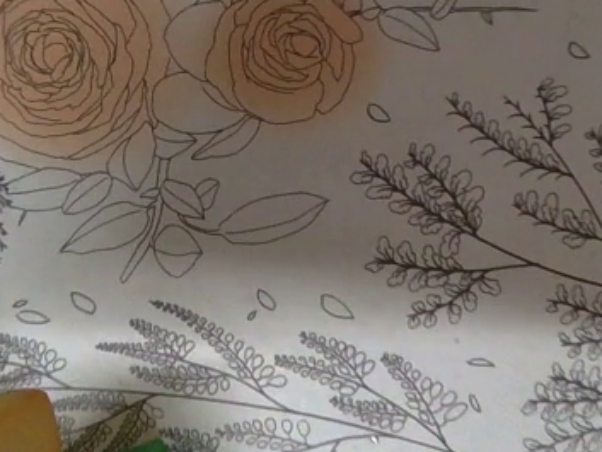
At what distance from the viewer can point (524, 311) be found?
0.409 ft

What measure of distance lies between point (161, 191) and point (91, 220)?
1.4 cm

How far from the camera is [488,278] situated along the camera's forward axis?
0.407 ft

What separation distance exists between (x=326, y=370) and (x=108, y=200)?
52 mm

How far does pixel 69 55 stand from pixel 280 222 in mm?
49

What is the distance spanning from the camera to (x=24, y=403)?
0.09m

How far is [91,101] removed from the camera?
122 millimetres

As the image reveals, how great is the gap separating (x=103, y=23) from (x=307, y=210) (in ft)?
0.17

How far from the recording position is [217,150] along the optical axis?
0.402 feet

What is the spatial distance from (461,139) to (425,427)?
55 mm

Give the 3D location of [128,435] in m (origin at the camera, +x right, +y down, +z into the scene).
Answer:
(-0.033, 0.040, 0.134)

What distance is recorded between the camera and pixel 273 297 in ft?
0.42

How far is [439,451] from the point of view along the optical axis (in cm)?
13.1

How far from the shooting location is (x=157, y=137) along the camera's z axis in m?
0.12

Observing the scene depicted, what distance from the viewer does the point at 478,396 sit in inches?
5.05

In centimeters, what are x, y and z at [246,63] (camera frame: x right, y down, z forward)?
(-1.0, -2.9, 11.9)

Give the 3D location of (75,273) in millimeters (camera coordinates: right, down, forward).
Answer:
(-42, 9, 128)

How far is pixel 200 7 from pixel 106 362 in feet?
0.23
